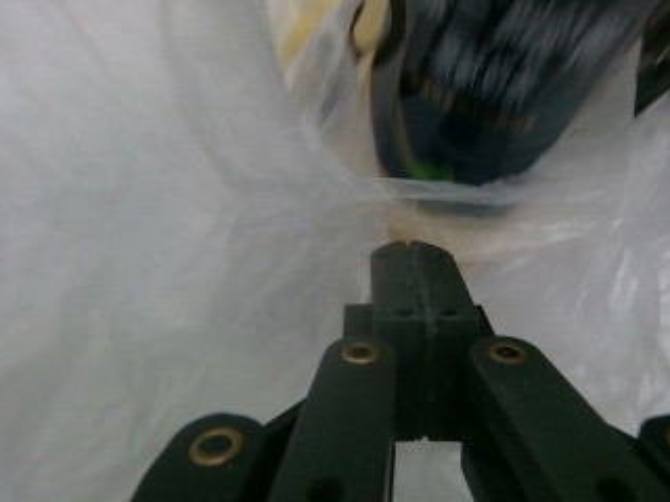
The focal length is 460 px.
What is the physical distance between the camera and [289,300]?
0.541 ft

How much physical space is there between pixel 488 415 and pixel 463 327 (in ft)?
0.059

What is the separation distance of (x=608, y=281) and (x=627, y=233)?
24mm

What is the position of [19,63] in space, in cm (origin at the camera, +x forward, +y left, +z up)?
(18.4, 12.2, 7.3)

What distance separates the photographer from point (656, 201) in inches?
7.10

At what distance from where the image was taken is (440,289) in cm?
8.8

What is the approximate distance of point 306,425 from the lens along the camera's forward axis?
58 millimetres

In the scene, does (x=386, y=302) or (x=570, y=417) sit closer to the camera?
(x=570, y=417)

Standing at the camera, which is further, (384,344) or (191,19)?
(191,19)

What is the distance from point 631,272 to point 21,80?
0.246m

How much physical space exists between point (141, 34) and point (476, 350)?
0.648ft

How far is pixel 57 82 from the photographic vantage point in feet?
0.604

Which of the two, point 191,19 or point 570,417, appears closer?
point 570,417

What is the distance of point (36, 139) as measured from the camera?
0.570 feet

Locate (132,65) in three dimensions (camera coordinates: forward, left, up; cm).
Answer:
(19.3, 8.3, 7.7)

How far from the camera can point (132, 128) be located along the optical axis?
0.186 m

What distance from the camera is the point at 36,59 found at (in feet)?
0.611
